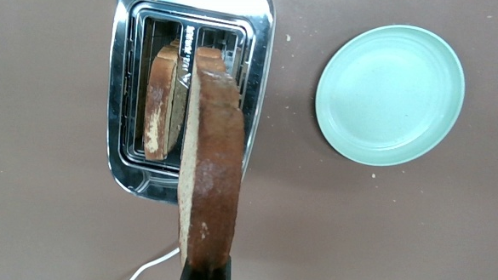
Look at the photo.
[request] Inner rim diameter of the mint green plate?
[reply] 0.19 metres
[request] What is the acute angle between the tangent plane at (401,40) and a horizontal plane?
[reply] 24 degrees
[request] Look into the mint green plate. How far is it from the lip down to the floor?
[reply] 0.02 metres
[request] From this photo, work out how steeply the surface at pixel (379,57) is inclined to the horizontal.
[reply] 3 degrees
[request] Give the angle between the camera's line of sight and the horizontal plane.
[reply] 72 degrees
